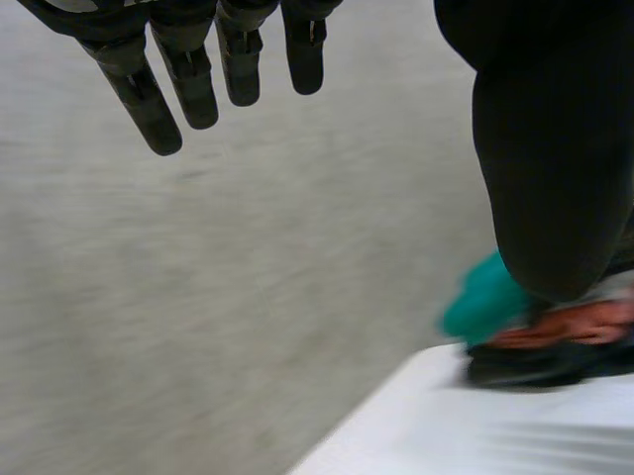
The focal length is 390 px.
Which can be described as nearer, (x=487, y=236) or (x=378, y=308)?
(x=378, y=308)

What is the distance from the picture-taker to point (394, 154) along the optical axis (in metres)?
1.09

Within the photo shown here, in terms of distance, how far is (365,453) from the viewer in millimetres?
623

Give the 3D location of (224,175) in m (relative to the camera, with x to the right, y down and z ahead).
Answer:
(-0.192, -0.134, 0.798)

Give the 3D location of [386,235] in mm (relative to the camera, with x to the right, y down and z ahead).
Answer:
(178, -15, 1009)

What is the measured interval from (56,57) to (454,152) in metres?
1.08

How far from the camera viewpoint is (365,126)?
1056 mm

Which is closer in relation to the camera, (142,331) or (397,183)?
(142,331)

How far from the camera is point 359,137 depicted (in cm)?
103.4

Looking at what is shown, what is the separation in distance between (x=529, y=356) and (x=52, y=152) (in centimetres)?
80.5

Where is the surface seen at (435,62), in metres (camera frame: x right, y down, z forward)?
(0.404, -0.613, 1.329)

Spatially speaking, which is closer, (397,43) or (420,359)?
(420,359)

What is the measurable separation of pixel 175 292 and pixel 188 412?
0.20 meters

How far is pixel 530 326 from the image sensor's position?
574mm

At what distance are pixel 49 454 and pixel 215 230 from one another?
1.384 feet

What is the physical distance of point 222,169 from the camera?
798mm

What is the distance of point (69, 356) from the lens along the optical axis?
0.56 m

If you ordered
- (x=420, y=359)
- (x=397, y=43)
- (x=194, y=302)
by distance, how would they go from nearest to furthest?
(x=194, y=302) < (x=420, y=359) < (x=397, y=43)

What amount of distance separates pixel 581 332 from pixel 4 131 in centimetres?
89.6

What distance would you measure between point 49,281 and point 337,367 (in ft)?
1.80

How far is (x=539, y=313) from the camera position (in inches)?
22.32

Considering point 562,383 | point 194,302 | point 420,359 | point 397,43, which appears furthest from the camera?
point 397,43

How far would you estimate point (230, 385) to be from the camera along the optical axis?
27.01 inches
